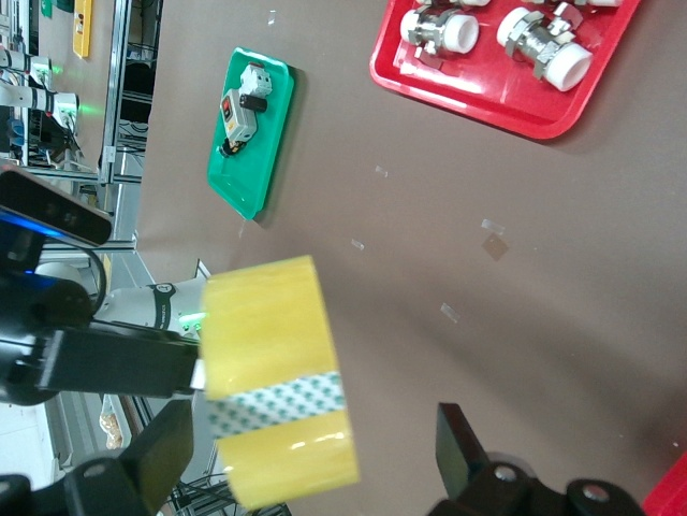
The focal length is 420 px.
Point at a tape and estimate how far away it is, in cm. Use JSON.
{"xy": [308, 397], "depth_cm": 21.7}
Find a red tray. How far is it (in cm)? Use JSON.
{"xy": [480, 85], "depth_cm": 52.5}
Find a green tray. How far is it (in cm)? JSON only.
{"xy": [239, 177], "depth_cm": 98.4}
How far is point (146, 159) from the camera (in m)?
1.523
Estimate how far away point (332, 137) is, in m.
0.745
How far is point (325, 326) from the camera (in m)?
0.226
